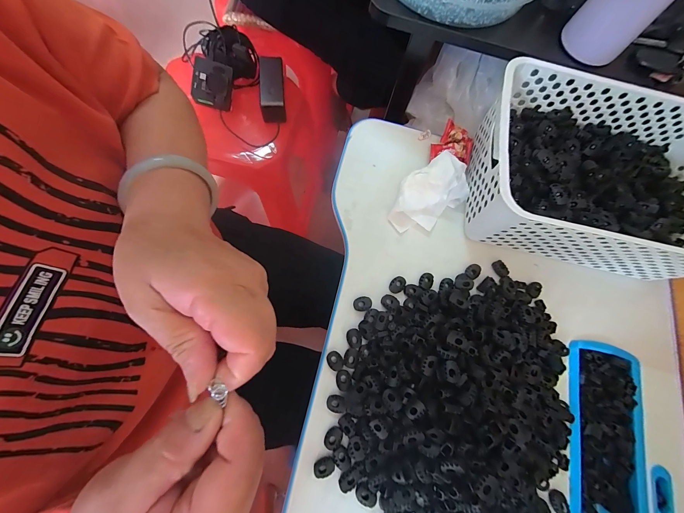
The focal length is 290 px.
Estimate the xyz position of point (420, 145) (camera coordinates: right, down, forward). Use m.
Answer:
(0.116, -0.164, 0.427)

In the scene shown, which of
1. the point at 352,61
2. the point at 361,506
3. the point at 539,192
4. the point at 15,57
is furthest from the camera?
the point at 352,61

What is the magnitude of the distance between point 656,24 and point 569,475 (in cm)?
58.7

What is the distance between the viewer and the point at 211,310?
13.9 cm

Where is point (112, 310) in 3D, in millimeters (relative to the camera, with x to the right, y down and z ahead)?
(-176, 41, 220)

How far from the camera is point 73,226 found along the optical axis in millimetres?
195

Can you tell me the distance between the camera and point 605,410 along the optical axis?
34.8 cm

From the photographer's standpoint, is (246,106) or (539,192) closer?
(539,192)

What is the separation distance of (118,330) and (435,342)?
11.49 inches

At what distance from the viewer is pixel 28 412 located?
0.18 metres

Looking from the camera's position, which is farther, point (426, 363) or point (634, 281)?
point (634, 281)

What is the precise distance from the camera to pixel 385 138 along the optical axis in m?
0.43

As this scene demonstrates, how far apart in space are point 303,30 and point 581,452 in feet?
2.87

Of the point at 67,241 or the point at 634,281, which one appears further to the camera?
the point at 634,281

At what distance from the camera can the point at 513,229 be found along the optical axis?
32.6 cm

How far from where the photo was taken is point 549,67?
34.3cm

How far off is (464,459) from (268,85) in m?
0.70

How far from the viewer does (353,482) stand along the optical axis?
11.58 inches

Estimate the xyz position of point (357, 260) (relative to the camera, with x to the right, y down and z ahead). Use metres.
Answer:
(0.020, 0.005, 0.371)

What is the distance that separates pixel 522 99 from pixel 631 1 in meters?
0.12

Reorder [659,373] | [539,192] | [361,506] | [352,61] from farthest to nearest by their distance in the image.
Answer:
[352,61]
[659,373]
[539,192]
[361,506]

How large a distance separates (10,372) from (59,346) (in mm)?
24

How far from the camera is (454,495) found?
10.52 inches
